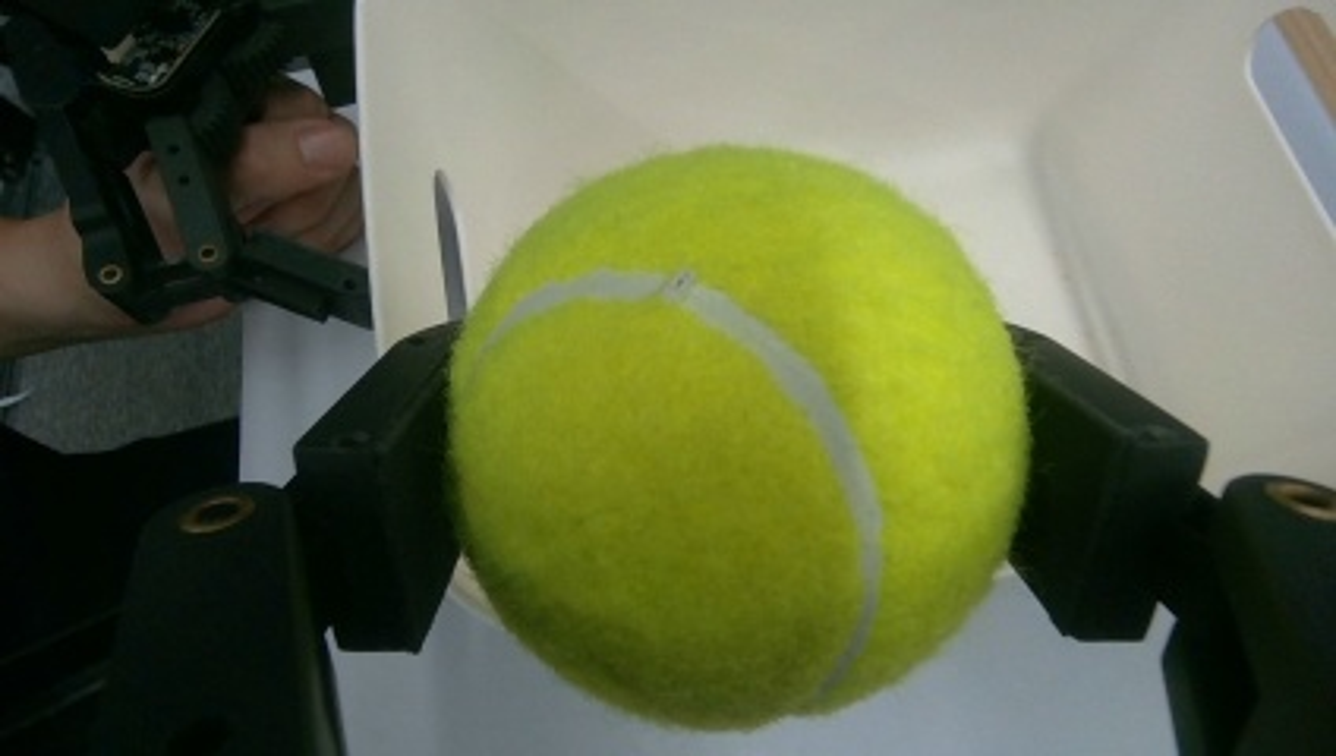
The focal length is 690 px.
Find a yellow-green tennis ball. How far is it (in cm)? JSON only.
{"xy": [738, 436], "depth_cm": 6.2}
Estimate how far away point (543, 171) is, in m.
0.260
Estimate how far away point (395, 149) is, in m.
0.165
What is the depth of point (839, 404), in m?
0.062
